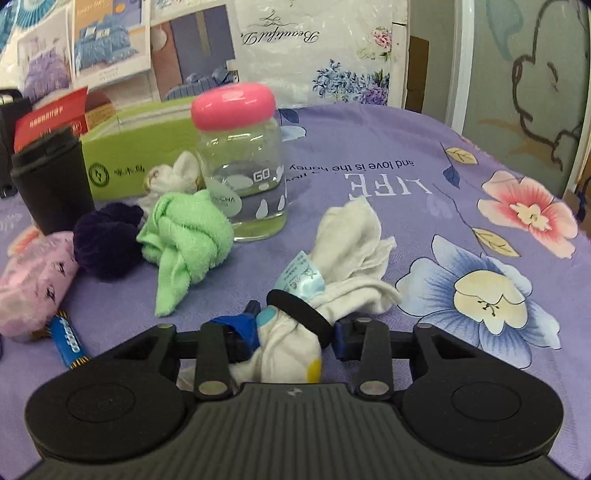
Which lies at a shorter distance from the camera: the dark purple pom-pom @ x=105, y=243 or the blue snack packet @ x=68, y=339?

blue snack packet

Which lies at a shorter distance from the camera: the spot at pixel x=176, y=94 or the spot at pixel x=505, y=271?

spot at pixel x=505, y=271

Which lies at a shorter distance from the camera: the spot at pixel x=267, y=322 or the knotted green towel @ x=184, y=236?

spot at pixel x=267, y=322

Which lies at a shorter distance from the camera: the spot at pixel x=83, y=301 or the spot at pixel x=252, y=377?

spot at pixel x=252, y=377

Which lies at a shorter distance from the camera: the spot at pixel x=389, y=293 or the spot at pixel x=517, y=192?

spot at pixel x=389, y=293

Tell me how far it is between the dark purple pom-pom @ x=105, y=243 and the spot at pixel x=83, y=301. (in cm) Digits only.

5.5

